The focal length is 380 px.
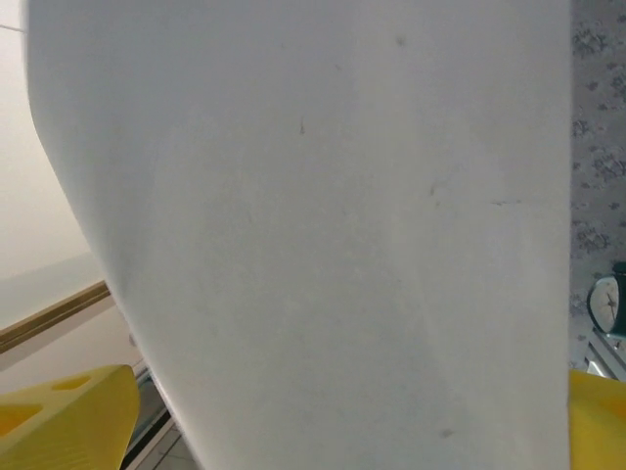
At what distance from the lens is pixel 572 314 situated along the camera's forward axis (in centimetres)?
64.4

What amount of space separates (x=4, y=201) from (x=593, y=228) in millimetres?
1808

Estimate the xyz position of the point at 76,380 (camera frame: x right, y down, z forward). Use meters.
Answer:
(-0.053, 0.032, 0.084)

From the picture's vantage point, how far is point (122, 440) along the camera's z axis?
88 millimetres

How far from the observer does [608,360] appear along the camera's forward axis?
582mm

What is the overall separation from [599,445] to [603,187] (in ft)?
2.186

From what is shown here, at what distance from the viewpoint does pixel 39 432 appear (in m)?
0.063

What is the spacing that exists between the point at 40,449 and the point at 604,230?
0.738 meters

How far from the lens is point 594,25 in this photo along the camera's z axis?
21.14 inches

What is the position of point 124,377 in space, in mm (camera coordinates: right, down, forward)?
(-46, 34, 91)

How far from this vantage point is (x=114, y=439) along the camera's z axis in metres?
0.086

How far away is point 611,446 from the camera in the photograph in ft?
0.198

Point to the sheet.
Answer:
[323,225]

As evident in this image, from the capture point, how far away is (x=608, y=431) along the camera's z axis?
61mm

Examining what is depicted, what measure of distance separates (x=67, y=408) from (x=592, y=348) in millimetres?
782
